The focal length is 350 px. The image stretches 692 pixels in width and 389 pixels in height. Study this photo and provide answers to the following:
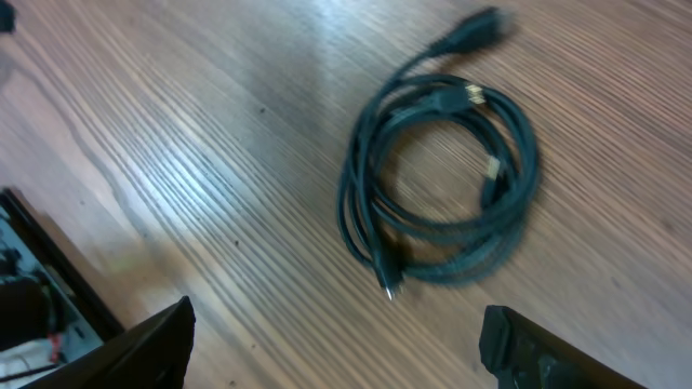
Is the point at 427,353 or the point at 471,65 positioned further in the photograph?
the point at 427,353

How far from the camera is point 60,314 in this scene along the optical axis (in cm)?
33.6

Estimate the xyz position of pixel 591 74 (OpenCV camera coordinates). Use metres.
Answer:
(0.147, -0.070, 0.204)

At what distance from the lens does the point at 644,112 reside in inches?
7.76

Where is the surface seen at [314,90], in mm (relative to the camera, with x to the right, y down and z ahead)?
(-21, -78, 263)

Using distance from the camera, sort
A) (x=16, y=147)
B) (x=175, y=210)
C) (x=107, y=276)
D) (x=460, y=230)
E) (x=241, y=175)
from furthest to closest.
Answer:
(x=16, y=147)
(x=107, y=276)
(x=175, y=210)
(x=241, y=175)
(x=460, y=230)

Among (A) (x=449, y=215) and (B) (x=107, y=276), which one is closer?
(A) (x=449, y=215)

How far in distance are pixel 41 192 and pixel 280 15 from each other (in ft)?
1.089

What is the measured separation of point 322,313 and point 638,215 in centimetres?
21.7

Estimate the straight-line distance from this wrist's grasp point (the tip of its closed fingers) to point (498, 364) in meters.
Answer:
0.042

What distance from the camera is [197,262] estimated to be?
31.3 cm

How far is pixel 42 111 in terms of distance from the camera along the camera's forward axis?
1.211 feet

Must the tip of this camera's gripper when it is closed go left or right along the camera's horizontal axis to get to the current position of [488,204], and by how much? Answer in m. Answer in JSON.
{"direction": "right", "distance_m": 0.089}

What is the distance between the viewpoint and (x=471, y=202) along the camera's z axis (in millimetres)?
231

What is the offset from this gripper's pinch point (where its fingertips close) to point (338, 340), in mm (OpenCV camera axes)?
(-3, 79, 176)

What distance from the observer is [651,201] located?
0.652ft

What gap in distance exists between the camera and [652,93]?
195 millimetres

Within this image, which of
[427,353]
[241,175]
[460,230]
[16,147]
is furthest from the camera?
[16,147]

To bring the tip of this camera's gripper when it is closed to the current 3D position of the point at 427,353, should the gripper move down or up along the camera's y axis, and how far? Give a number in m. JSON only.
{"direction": "down", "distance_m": 0.079}

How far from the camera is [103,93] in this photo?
33.7 centimetres

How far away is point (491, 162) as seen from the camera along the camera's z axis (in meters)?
0.211

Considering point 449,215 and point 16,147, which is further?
point 16,147

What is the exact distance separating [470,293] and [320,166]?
139 mm

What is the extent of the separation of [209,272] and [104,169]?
0.509 feet

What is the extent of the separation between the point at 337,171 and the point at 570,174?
151 millimetres

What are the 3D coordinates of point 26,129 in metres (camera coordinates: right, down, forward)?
(-0.346, -0.071, 0.380)

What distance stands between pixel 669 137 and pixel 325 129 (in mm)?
208
